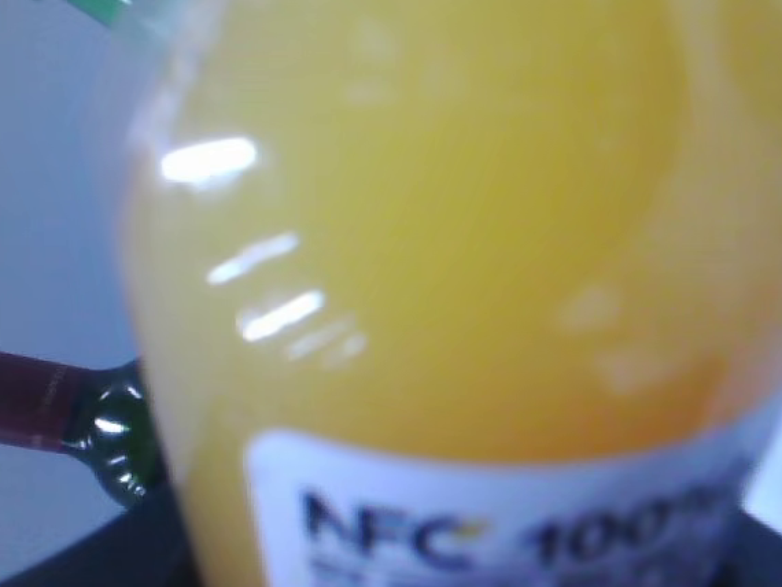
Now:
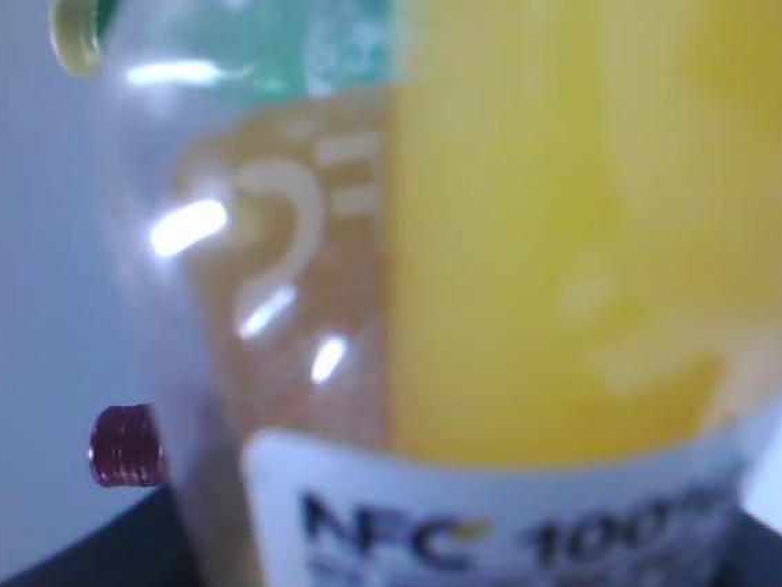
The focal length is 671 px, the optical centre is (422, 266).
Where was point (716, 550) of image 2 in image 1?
on the gripper
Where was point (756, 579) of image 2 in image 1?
on the gripper
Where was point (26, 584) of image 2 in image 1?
on the gripper
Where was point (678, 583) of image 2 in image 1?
on the gripper
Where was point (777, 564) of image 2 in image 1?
on the gripper
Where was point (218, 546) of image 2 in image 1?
on the gripper
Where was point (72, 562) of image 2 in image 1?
on the gripper
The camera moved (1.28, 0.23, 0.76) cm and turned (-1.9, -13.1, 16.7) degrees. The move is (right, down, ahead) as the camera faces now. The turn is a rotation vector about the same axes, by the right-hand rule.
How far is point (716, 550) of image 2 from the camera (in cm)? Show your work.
Match in image 1: it moves with the camera, so can't triangulate
Estimated depth ≈ 7.3 cm
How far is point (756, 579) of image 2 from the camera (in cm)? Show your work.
Match in image 1: it moves with the camera, so can't triangulate
Estimated depth ≈ 6.7 cm
